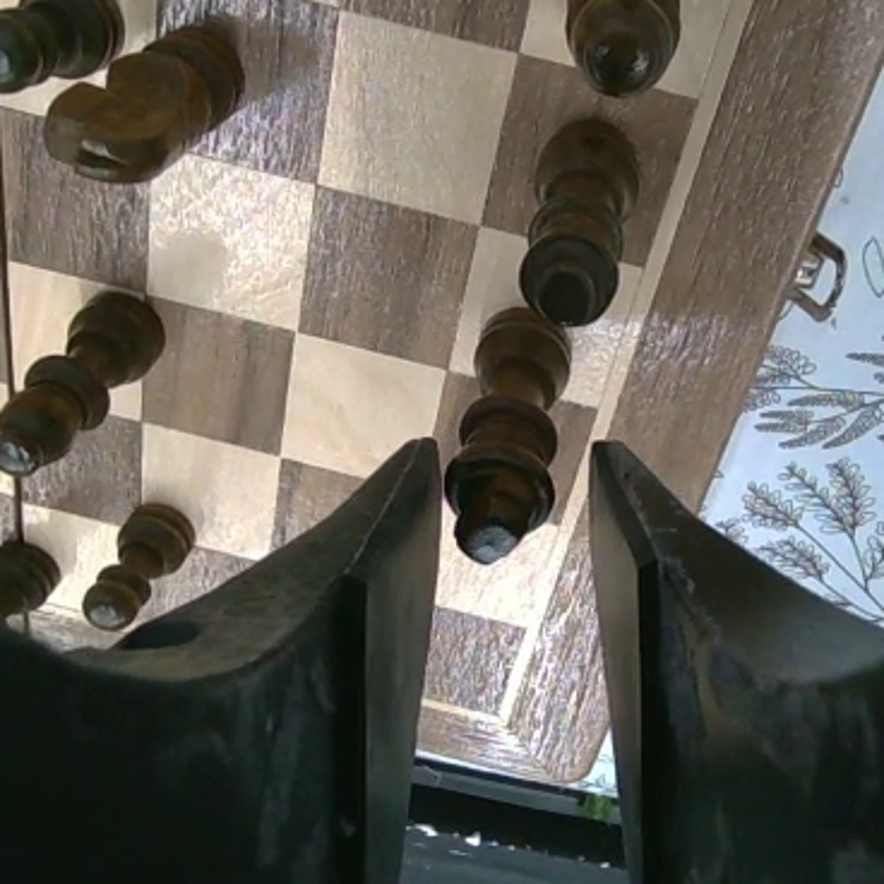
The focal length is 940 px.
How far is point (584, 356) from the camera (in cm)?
17.6
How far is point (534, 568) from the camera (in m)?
0.203
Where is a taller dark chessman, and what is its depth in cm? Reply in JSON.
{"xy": [116, 337], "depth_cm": 17.3}
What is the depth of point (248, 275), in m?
0.176
